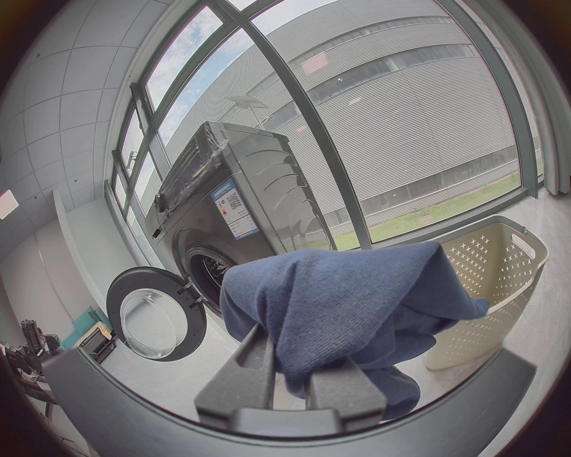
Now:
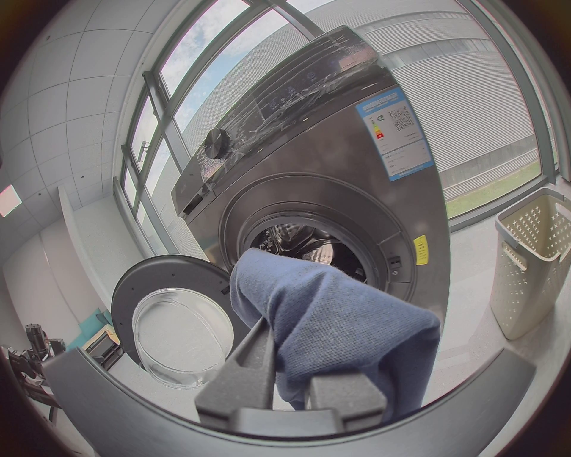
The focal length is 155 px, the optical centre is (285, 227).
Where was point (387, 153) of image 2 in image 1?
[230, 223]
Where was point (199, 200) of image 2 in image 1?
[159, 232]
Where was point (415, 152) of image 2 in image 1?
[245, 223]
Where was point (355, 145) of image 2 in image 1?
[215, 217]
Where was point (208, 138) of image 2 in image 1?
[155, 199]
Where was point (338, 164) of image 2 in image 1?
[211, 227]
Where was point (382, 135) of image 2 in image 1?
[226, 212]
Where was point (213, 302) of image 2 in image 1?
[173, 300]
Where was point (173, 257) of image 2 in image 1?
[146, 268]
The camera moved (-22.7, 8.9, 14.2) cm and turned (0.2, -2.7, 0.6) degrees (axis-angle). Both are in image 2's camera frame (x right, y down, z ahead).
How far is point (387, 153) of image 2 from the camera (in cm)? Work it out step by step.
Same point in image 1: (230, 223)
Lens distortion: too large to triangulate
Estimated depth ~ 16.4 cm
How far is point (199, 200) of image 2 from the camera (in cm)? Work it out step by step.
Same point in image 1: (159, 232)
Lens distortion: too large to triangulate
Estimated depth ~ 35.3 cm
